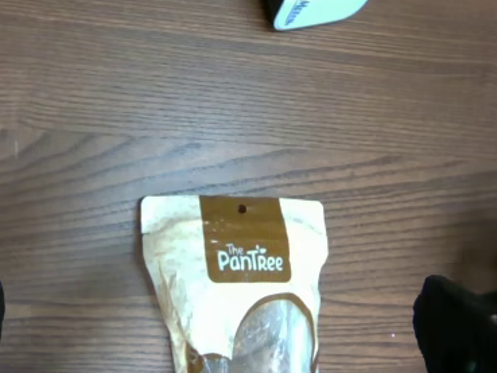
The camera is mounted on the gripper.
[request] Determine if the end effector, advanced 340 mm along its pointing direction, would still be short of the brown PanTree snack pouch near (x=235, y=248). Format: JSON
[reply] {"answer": false}
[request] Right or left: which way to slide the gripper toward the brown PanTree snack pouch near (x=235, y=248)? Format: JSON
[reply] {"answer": "right"}
